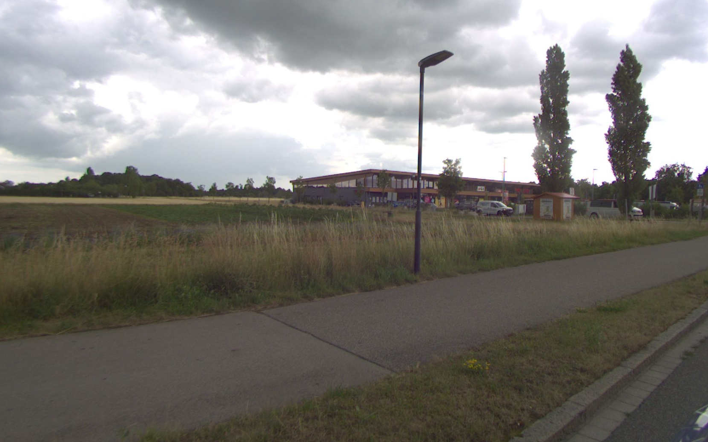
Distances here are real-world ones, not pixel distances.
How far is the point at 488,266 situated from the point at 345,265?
138 inches

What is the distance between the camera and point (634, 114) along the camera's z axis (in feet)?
118

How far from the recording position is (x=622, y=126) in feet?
118

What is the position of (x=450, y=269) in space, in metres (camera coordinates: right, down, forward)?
(2.01, 0.97, 8.73)

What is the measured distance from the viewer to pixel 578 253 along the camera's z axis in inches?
473

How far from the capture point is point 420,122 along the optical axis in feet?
26.4

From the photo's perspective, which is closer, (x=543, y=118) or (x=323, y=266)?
(x=323, y=266)

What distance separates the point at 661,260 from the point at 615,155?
31531mm

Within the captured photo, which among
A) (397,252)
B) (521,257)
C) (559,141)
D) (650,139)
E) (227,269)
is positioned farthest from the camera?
(559,141)

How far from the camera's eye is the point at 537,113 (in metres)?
43.4

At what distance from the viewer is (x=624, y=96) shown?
3675 cm

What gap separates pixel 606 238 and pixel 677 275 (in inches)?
255

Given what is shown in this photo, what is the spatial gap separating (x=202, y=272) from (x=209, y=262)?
255 millimetres

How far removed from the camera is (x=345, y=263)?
756cm

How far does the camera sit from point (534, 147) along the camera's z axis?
43637 mm

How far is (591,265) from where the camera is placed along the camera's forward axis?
32.3ft

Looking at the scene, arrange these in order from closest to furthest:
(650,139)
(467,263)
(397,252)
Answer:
(397,252) → (467,263) → (650,139)

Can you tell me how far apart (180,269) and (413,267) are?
423 centimetres

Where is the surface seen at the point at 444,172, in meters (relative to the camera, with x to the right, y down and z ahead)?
(11.76, -6.03, 54.22)

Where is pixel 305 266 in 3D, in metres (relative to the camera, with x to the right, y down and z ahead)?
(-0.84, 0.77, 7.45)

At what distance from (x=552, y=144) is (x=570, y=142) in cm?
221

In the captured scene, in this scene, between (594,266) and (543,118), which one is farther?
(543,118)

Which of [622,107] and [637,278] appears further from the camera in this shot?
[622,107]
